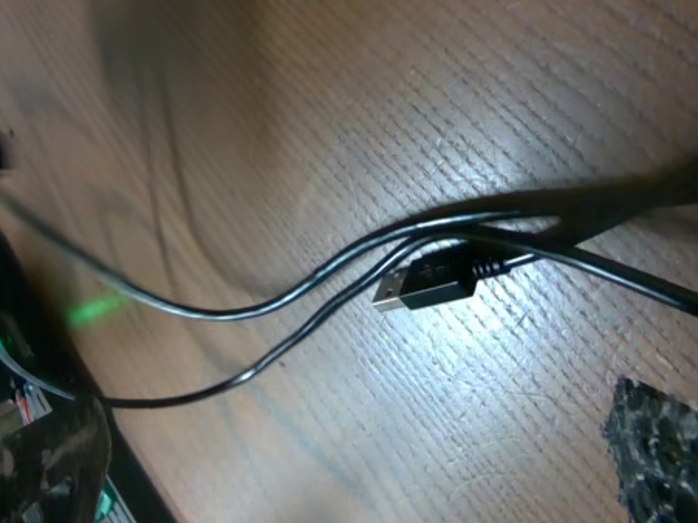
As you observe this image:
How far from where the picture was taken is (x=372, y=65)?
0.147 m

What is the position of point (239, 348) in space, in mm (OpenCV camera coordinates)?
(-51, 41, 235)

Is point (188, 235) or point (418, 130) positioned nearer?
point (418, 130)

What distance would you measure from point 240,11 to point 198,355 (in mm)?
166

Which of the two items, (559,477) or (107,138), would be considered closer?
(559,477)

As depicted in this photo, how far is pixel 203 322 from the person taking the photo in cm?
25.0

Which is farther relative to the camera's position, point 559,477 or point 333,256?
point 333,256

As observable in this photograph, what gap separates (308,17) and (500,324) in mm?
110

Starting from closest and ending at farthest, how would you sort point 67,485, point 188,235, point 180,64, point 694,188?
point 67,485 → point 694,188 → point 180,64 → point 188,235

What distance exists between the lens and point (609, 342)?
0.125 m

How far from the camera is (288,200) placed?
185mm

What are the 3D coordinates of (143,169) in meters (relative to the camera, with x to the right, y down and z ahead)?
(-0.102, -0.046, 0.247)

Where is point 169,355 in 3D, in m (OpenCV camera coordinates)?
(-0.102, 0.053, 0.283)

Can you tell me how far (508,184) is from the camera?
0.130 meters

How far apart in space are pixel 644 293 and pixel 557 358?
0.030 meters

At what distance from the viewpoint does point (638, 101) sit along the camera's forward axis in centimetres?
10.7

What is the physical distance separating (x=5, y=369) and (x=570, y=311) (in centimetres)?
41.1

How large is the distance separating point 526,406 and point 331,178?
93 millimetres

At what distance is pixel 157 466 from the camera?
0.340 meters

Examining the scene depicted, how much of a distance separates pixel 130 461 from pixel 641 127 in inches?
14.86

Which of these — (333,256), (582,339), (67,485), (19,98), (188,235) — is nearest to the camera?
(67,485)

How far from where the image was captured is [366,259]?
0.169 metres

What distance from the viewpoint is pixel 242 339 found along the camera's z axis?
0.231m
